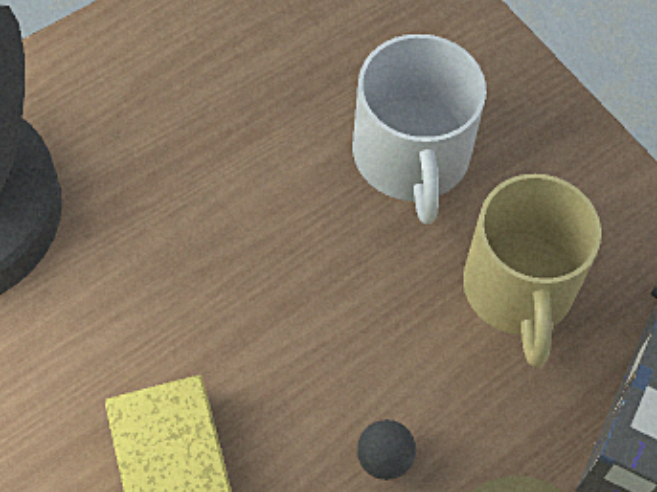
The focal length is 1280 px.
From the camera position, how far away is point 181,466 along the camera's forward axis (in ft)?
2.457

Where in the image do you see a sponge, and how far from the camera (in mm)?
(171, 466), 749 mm

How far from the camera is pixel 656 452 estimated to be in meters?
0.716

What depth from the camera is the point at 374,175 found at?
0.857 metres

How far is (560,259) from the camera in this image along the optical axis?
0.846 meters

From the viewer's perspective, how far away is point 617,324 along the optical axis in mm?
831

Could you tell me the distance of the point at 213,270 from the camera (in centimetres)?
84.0

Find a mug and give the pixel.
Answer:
(535, 246)

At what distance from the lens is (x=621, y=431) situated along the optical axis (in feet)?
2.365

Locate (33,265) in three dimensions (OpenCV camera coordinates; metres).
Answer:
(-0.189, 0.012, 0.829)

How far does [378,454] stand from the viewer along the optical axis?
0.754 metres

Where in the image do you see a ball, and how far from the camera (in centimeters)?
(385,450), 75.3 centimeters

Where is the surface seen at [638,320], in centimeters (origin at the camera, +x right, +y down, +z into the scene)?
(20.3, 4.9, 83.2)
